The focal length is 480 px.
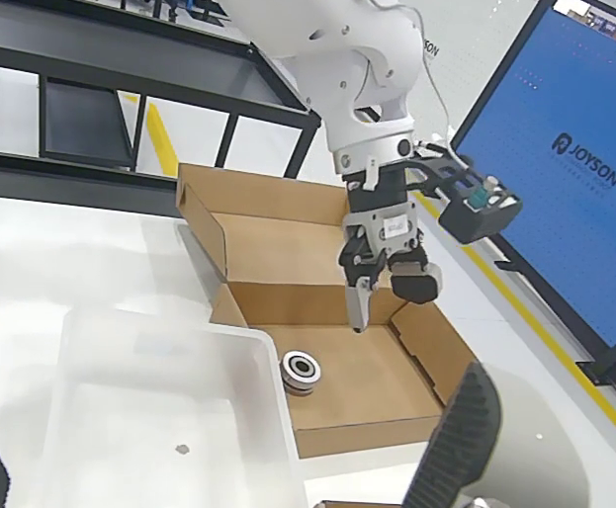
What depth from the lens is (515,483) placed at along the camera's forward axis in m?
0.079

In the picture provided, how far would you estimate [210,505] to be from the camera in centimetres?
38.6

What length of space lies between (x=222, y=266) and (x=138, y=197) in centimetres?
55.0

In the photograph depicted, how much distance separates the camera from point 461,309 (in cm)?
196.3

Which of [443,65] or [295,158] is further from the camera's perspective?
[443,65]

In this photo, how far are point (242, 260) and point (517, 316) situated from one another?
175.0cm

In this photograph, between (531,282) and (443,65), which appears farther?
(443,65)

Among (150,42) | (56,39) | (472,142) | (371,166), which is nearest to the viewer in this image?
(371,166)

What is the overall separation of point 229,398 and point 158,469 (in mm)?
111

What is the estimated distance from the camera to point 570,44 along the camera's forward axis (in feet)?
7.802

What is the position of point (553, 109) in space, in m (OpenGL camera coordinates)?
(1.066, 0.628, -2.399)

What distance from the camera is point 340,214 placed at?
2.853ft

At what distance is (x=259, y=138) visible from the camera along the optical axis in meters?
2.345

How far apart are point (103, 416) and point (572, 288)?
2.208m

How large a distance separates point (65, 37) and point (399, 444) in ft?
2.525

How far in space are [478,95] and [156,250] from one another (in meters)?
2.452

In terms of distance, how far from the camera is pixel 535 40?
252.3 cm

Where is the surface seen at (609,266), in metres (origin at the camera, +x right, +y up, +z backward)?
(1.190, -0.059, -2.093)

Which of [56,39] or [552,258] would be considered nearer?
[56,39]

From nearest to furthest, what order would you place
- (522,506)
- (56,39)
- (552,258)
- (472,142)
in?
(522,506) < (56,39) < (552,258) < (472,142)

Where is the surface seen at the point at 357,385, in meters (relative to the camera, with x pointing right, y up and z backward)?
(0.056, -0.164, -0.586)

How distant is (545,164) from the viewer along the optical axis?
2.394m

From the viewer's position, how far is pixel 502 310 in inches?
82.63
